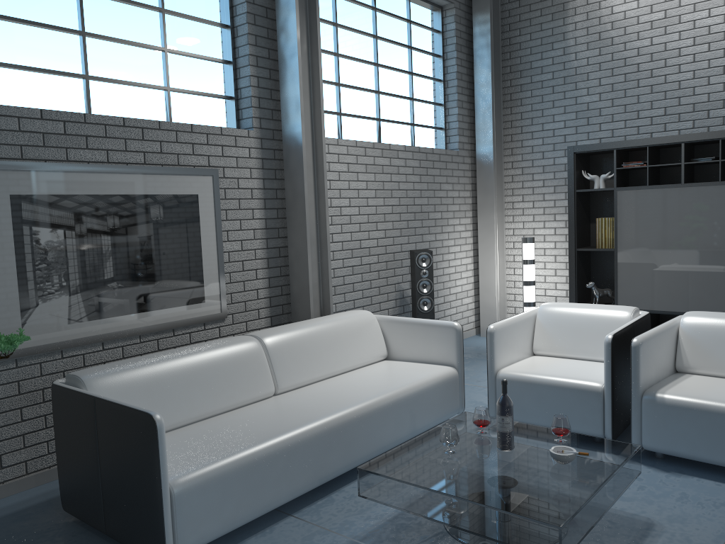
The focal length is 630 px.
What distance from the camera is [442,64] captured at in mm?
6582

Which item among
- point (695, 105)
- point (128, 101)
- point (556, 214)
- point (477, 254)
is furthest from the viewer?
point (477, 254)

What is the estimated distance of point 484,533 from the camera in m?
2.33

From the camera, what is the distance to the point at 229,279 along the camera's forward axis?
4.32 metres

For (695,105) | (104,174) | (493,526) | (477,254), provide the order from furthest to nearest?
(477,254) → (695,105) → (104,174) → (493,526)

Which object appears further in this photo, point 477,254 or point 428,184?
point 477,254

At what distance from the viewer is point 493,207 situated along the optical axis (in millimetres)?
6597

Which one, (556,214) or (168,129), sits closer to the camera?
(168,129)

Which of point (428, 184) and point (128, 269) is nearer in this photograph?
point (128, 269)

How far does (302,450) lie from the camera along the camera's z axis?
2.94m

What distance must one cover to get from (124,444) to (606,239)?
4581 millimetres

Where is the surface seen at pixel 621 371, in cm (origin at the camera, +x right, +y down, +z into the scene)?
(148, 57, 358)

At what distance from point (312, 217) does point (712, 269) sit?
10.7ft

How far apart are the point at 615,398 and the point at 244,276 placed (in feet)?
8.25

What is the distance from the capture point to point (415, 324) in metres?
4.22

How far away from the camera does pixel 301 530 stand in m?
2.76

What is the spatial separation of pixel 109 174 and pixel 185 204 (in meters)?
0.53

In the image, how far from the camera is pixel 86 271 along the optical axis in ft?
11.6

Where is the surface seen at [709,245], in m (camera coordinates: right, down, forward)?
(2.82, -0.22, 5.10)

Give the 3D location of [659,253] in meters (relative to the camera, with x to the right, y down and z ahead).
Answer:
(2.53, -0.15, 5.35)

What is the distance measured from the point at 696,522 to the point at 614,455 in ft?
1.49

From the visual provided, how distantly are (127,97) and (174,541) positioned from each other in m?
2.70

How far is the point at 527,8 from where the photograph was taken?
648cm
